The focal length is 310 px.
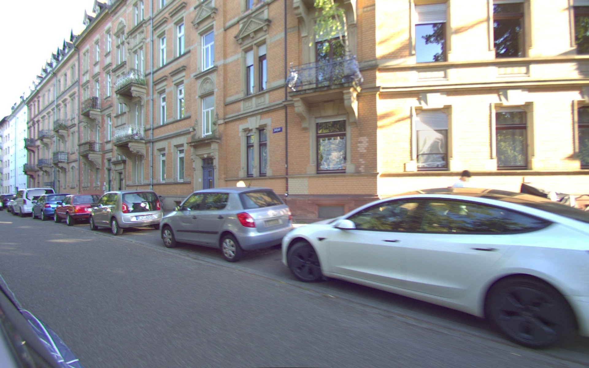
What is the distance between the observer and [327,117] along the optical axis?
11578mm

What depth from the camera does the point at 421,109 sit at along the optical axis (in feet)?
34.8

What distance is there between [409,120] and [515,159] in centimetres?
392

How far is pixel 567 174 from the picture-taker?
9.88 meters

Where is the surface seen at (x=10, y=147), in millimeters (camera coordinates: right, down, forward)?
(-56727, -7069, 62233)

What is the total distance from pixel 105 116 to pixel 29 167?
97.5 feet

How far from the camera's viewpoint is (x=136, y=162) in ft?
73.3

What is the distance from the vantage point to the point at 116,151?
851 inches

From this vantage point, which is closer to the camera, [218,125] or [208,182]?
[218,125]

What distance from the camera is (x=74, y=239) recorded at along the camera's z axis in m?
9.67

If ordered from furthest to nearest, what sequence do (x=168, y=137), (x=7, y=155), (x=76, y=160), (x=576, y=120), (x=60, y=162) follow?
(x=7, y=155) → (x=60, y=162) → (x=76, y=160) → (x=168, y=137) → (x=576, y=120)

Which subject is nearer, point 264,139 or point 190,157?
point 264,139

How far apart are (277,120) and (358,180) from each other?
4193 millimetres

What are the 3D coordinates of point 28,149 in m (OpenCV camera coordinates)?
(-38.85, -4.90, 45.53)

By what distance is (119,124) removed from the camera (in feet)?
79.2

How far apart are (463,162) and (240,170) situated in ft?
29.4

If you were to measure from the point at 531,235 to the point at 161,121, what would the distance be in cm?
2075

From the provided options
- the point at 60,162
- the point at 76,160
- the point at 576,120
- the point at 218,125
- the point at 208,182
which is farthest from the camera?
the point at 60,162

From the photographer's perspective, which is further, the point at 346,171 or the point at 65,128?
the point at 65,128

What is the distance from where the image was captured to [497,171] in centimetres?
1007

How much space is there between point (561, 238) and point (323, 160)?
358 inches

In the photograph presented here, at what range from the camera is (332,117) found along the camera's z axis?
11.4m

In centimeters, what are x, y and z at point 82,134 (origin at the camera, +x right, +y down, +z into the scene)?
(-2071, -469, 3057)
